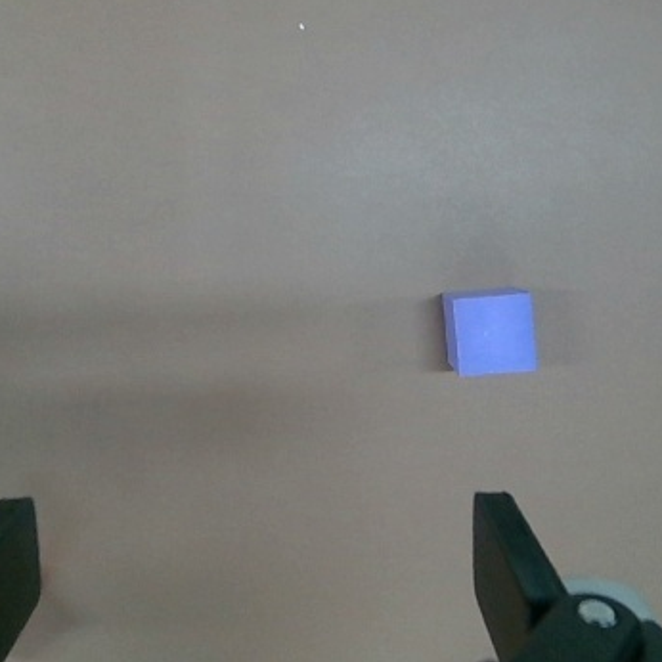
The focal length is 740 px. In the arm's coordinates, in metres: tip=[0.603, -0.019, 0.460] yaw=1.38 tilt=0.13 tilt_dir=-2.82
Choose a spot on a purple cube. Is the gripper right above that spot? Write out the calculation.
Purple cube: at (488, 322)
Going straight down, the gripper lands at: (322, 305)
Gap right in the picture ≈ 0.129 m
Gap up in the picture ≈ -0.009 m
Picture right, in the arm's axes = (cos(yaw), sin(yaw)) = (cos(1.38), sin(1.38)) = (0.190, 0.982)
Picture up, in the arm's axes = (-sin(yaw), cos(yaw)) = (-0.982, 0.190)
Move = gap right × picture right + gap up × picture up = 0.129 × (0.190, 0.982) + (-0.009) × (-0.982, 0.190) = (0.033, 0.125) m
Goal = tip + move = (0.603, -0.019) + (0.033, 0.125) = (0.636, 0.106) m
Distance to move = √(0.033² + 0.125²) = 0.129 m
Lined up (within 0.02 m)? 0.129 ≥ 0.02, so no
